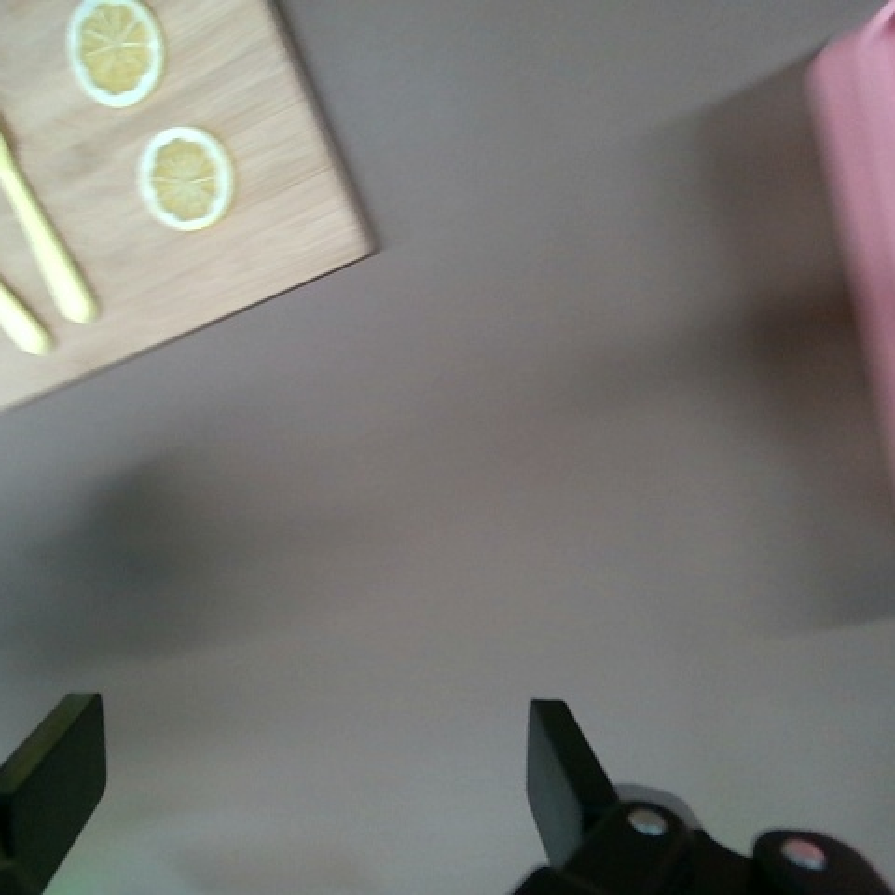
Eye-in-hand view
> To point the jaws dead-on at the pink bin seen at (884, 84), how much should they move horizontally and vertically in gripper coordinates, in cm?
right 26.3cm, up 21.5cm
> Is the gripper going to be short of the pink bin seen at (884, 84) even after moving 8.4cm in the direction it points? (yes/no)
yes
